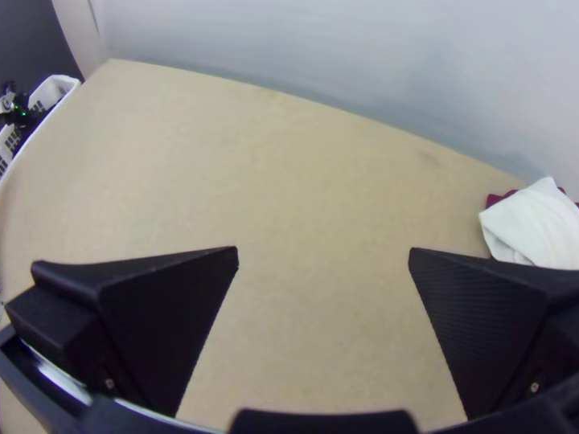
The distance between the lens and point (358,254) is 0.328 m.
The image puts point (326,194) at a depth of 0.369 m.
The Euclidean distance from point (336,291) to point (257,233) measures 0.120 m.
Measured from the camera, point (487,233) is 0.303 m away.
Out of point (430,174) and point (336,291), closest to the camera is point (336,291).
